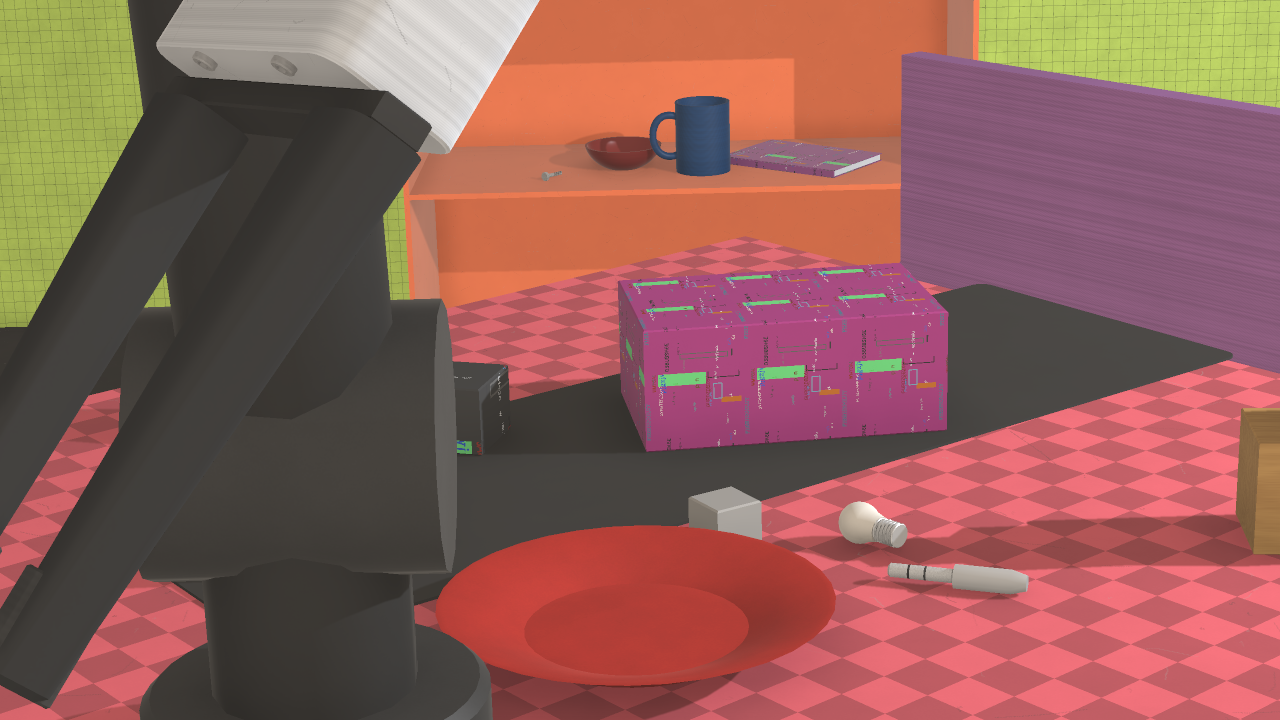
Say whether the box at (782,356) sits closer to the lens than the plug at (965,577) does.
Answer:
No
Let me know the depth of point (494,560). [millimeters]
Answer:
Around 1036 mm.
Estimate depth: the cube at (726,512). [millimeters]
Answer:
Estimated at 1067 mm.
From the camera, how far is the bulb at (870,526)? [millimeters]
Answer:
That's 1073 mm.
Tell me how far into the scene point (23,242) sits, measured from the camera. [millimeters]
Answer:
The camera is 4373 mm from point (23,242).
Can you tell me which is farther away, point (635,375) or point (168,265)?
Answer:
That's point (635,375).
